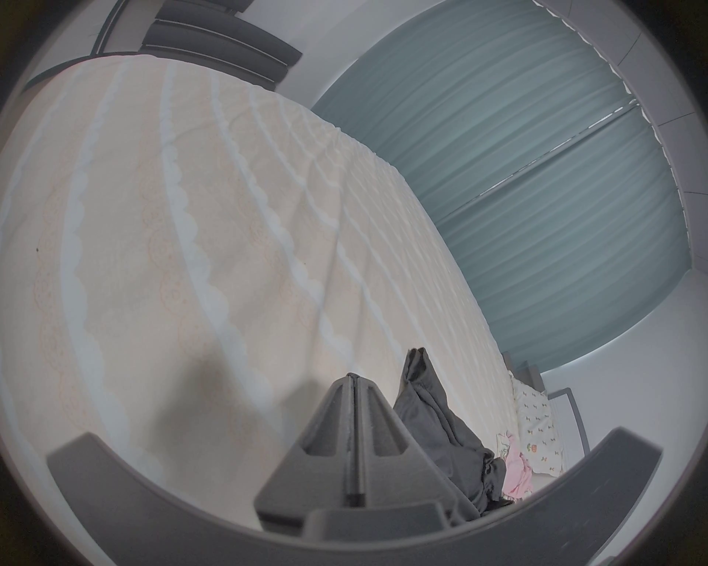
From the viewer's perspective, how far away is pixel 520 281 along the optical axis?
116.0 cm

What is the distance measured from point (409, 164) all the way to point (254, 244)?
1.592 m

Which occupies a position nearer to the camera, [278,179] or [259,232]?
[259,232]

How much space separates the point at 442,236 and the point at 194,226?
1533 millimetres

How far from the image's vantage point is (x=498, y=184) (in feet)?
3.435

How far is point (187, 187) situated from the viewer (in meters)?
0.109

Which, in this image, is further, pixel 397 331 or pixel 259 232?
pixel 397 331

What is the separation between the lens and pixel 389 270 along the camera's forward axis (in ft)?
0.969

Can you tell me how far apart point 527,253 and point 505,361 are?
920mm

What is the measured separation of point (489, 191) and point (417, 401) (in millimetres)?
1490

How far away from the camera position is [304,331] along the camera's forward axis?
0.138 m

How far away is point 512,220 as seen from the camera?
3.542 ft

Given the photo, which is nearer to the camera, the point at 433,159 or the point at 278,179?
the point at 278,179

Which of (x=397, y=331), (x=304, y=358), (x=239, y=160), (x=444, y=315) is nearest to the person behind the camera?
(x=304, y=358)

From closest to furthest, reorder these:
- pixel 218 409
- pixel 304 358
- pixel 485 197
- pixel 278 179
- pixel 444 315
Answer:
1. pixel 218 409
2. pixel 304 358
3. pixel 278 179
4. pixel 444 315
5. pixel 485 197

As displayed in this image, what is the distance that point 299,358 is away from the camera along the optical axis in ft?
0.411

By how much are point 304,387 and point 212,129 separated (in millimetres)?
275

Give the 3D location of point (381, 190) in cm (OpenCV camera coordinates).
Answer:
(8.1, -26.5, 51.4)

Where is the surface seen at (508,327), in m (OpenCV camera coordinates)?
(1.288, 0.370, 1.300)

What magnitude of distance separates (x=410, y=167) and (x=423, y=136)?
0.912 ft

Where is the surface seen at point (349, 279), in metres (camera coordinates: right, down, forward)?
(-0.004, -0.004, 0.208)

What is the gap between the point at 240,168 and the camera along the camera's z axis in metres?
0.159

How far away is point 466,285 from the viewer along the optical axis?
978mm
